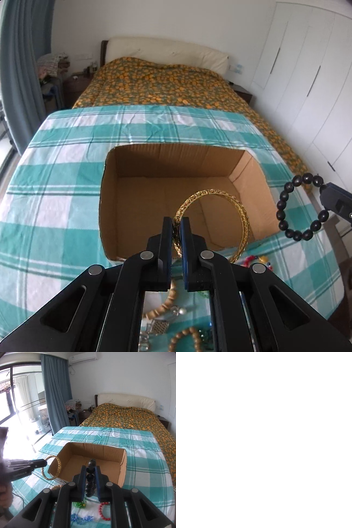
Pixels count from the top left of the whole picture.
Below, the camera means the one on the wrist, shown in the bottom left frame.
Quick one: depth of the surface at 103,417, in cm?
Close to 180.3 cm.

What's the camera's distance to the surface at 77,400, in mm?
The camera is 2377 mm from the surface at 77,400.

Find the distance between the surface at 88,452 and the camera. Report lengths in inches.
16.5 in, roughly.

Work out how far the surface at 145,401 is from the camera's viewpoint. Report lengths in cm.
Roughly 165.2 cm from the viewpoint.

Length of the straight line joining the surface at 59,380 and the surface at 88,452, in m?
approx 2.196 m

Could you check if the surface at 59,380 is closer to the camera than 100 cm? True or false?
False

